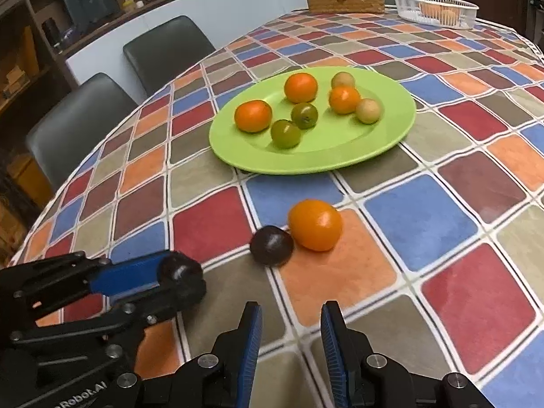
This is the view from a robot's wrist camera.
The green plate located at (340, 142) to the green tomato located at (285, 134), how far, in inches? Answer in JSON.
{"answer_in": 2.0}
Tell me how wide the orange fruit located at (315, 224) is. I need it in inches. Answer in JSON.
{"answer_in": 1.5}
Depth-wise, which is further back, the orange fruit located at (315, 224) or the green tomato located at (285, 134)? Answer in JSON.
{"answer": "green tomato"}
